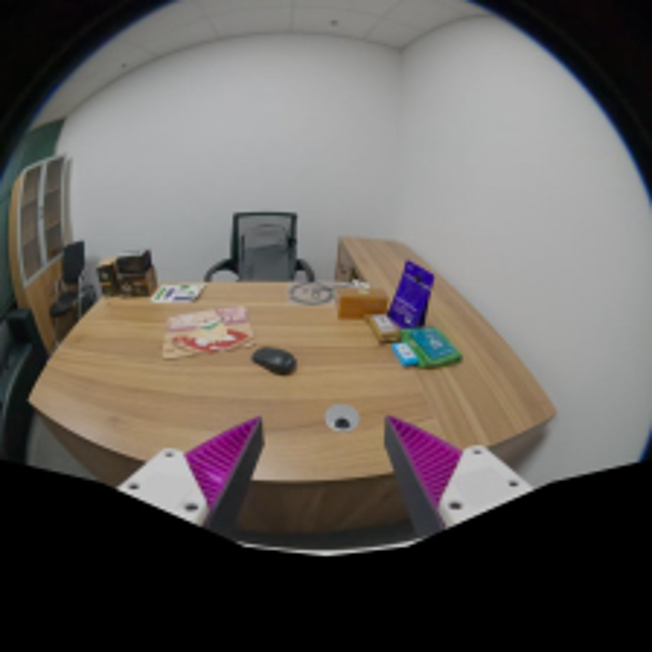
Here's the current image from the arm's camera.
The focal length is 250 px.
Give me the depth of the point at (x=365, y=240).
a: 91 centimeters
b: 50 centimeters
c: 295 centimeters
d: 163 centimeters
d
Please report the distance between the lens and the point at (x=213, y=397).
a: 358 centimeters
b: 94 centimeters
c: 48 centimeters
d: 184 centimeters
c
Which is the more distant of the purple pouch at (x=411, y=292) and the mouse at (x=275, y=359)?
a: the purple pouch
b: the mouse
a
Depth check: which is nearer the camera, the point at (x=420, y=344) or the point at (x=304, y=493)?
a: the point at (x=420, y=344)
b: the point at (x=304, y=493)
b
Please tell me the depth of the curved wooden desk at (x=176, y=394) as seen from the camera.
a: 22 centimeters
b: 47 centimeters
b
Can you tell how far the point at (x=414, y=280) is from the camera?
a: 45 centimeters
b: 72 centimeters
b
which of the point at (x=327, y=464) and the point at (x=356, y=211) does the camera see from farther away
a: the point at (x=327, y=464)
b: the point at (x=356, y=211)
b
